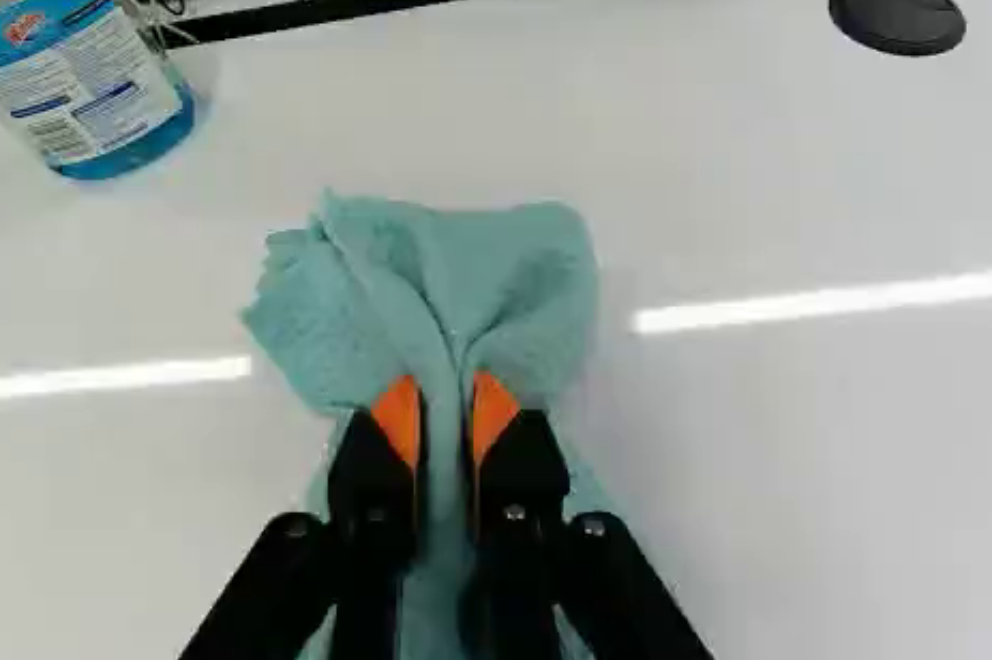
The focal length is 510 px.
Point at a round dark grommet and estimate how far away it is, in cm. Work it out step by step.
Location: (900, 16)
Edges: (832, 15), (963, 15)
Size in pixels = 963 - 832 = 131 px
Physical size ≈ 9.1 cm
Distance = focal length × physical size / size in pixels = 510 × 9.1 / 131 = 35.4 cm
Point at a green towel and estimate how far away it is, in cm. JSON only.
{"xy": [386, 290], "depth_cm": 17.9}
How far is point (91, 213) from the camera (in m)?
0.36
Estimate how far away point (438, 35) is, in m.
0.40
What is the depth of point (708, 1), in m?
0.39
